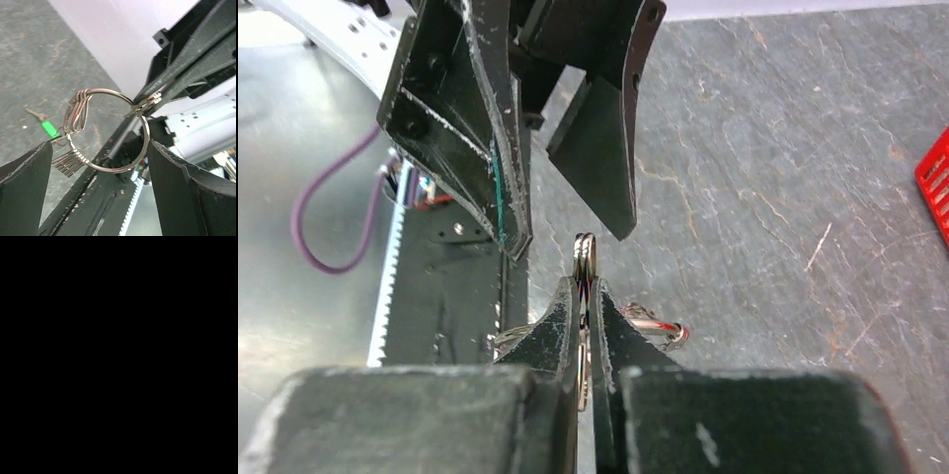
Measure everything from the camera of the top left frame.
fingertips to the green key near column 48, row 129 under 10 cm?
No
